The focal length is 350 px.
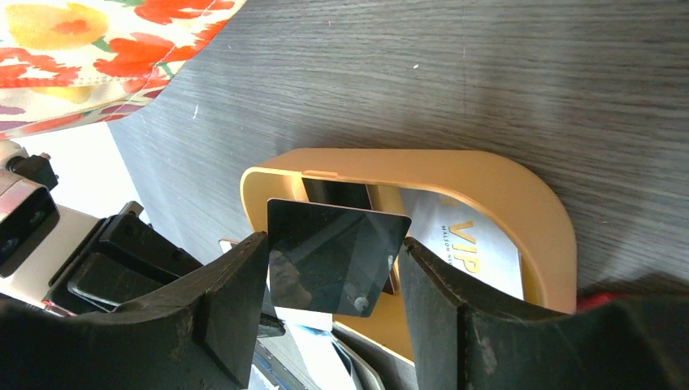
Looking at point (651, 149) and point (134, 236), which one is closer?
point (651, 149)

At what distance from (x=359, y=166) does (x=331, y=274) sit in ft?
0.161

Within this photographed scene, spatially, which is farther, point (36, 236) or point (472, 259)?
point (36, 236)

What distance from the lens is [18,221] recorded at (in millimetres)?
176

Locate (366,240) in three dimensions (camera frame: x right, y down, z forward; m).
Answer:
(0.010, 0.017, 0.144)

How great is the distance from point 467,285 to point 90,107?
7.39 inches

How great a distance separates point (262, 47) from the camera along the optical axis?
22.1 cm

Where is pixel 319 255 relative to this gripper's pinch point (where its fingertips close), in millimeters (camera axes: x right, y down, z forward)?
(-6, 6, 0)

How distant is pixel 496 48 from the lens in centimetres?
12.5

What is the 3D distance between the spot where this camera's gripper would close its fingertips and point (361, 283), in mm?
24

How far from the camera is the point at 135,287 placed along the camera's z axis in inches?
7.99

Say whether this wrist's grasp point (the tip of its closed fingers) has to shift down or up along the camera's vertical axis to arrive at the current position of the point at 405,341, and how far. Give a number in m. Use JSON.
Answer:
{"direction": "down", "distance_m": 0.057}

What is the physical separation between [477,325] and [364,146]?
0.458ft

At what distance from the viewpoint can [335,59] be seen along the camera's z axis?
0.597ft

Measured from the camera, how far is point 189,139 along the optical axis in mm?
380

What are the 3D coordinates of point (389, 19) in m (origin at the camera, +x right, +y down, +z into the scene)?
(0.021, -0.077, 0.150)

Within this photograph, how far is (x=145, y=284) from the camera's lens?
207mm

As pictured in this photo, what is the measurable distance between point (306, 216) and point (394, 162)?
0.045m

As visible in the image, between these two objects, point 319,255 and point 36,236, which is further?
point 36,236

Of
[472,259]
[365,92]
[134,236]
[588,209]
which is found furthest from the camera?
[134,236]

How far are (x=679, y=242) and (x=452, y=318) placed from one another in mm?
90

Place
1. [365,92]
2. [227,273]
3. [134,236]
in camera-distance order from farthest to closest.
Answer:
[134,236] > [365,92] > [227,273]

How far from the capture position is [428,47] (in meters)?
0.143

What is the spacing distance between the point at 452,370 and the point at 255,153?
242 millimetres

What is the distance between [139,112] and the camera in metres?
0.473

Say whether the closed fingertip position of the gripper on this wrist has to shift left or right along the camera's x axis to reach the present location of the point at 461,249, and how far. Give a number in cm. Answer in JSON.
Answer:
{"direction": "right", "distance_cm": 5.8}

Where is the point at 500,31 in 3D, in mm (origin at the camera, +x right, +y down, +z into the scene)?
(56, -59, 121)
